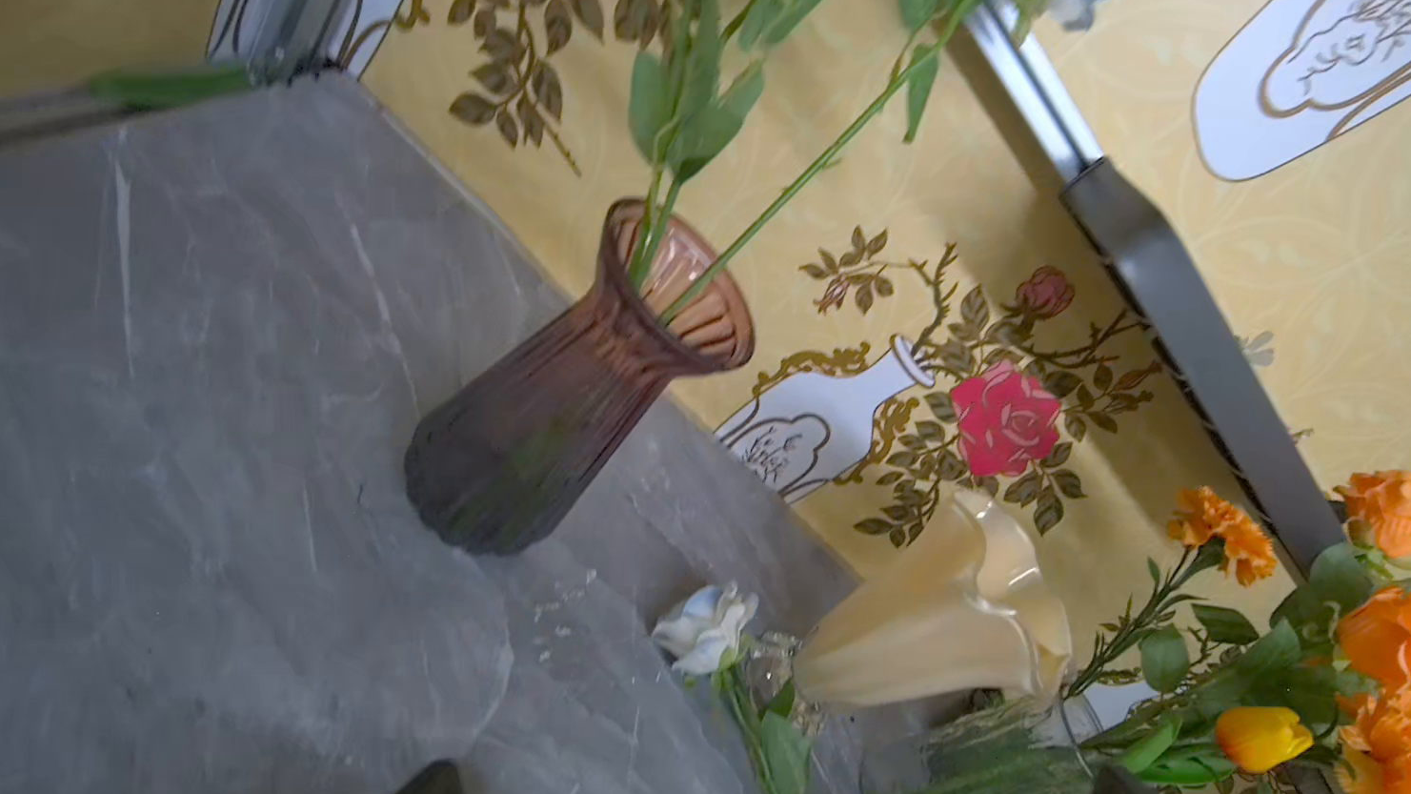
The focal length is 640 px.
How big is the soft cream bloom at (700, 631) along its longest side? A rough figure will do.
~0.07 m
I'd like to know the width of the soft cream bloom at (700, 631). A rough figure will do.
~0.05 m
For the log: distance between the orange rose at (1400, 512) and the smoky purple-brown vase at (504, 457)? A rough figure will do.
~0.61 m
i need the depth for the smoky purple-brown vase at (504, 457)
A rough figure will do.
~0.35 m
